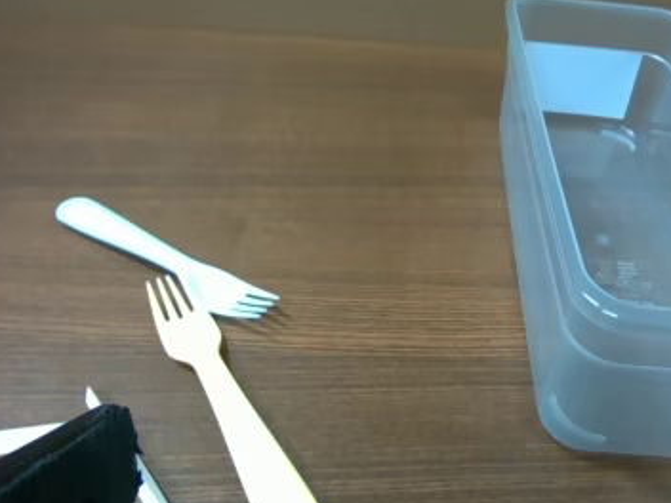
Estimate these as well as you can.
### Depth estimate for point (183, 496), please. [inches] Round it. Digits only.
10

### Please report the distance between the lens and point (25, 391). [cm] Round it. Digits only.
30

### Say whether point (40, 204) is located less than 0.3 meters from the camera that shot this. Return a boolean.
false

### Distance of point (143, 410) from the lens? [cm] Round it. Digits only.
29

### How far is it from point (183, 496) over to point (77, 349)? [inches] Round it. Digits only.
4

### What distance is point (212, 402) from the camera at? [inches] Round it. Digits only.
11

